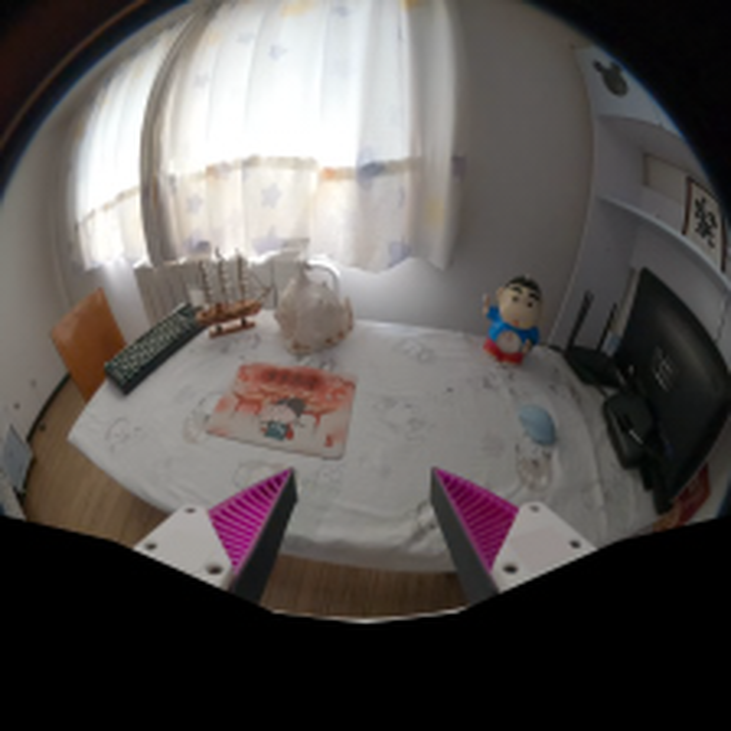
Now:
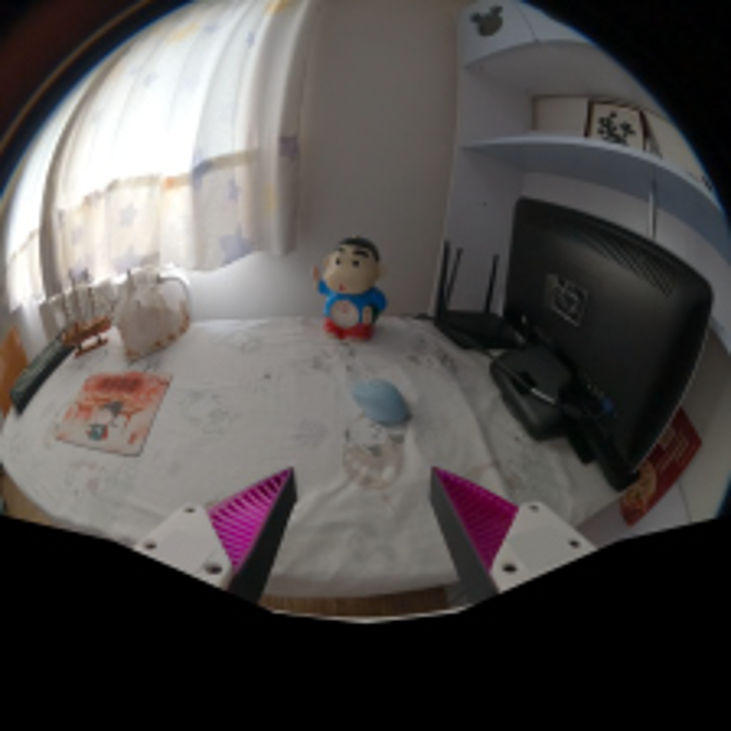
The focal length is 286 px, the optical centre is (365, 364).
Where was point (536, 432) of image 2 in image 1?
[625, 462]
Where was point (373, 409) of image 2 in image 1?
[534, 430]
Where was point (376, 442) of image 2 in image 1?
[536, 456]
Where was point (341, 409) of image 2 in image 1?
[510, 427]
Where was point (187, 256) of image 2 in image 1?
[345, 251]
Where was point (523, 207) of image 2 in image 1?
[645, 280]
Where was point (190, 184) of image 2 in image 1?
[355, 180]
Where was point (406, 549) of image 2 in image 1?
hidden
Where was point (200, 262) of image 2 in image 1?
[363, 261]
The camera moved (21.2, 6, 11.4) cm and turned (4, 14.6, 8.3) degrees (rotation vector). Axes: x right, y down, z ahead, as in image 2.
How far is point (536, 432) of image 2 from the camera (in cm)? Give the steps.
Match in image 1: (625, 462)
Lens distortion: too large to triangulate
Depth by eye ≈ 40.5 cm
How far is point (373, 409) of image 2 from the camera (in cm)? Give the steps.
Match in image 1: (534, 430)
Lens distortion: too large to triangulate
Depth by eye ≈ 43.7 cm
